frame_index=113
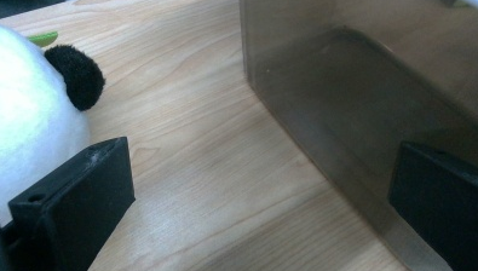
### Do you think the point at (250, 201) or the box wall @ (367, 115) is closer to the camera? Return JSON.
{"value": "box wall @ (367, 115)"}

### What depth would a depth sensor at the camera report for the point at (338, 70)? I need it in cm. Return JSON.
{"value_cm": 9.7}

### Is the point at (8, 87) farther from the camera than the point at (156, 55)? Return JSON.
{"value": false}

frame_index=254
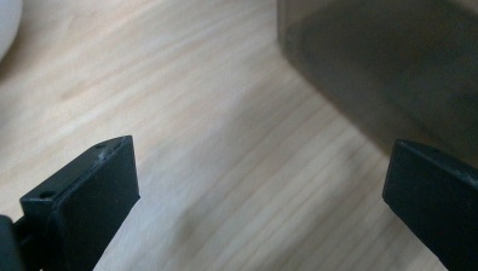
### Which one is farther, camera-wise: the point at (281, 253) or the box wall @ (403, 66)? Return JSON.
{"value": "box wall @ (403, 66)"}

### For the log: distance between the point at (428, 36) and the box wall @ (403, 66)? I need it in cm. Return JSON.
{"value_cm": 3.3}

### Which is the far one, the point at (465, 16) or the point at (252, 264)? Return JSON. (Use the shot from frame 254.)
{"value": "point at (465, 16)"}

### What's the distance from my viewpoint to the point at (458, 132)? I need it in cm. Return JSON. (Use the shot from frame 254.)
{"value_cm": 13.3}

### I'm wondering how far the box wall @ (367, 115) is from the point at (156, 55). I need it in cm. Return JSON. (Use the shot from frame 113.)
{"value_cm": 17.2}

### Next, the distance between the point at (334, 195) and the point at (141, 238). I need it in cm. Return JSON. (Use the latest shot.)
{"value_cm": 8.9}

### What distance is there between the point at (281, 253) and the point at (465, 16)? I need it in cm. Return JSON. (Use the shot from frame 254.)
{"value_cm": 19.2}

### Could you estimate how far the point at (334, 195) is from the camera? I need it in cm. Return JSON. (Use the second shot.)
{"value_cm": 12.1}

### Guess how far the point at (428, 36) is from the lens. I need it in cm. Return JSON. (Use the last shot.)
{"value_cm": 16.5}

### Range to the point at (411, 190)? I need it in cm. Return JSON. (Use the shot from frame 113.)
{"value_cm": 8.0}

